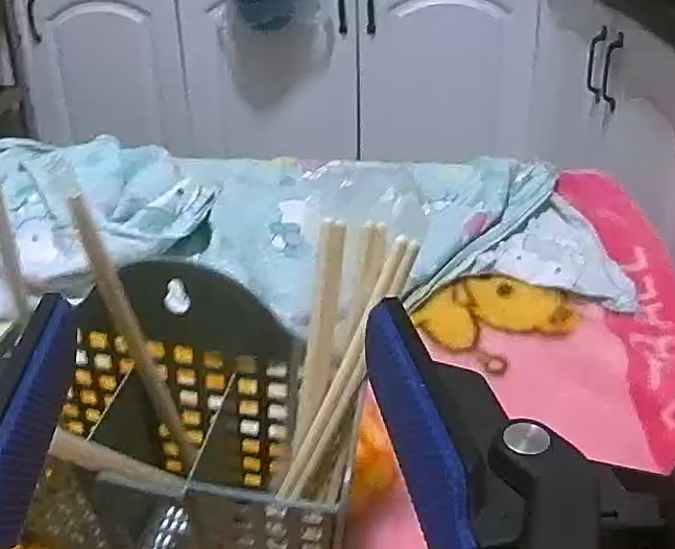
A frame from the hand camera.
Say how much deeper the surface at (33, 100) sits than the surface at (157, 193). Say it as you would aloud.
ninety-three centimetres
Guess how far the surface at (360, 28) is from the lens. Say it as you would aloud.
one hundred thirty-two centimetres
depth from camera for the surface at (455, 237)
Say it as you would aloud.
fifty-four centimetres
